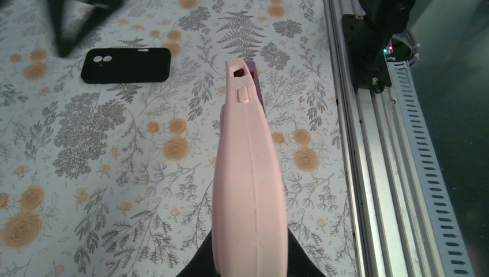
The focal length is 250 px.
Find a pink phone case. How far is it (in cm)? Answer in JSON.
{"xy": [250, 240], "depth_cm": 6.0}
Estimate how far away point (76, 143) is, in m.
0.382
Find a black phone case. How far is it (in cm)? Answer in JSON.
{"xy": [136, 64], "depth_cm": 45.4}
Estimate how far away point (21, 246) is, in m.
0.313
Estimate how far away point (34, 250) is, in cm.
31.2
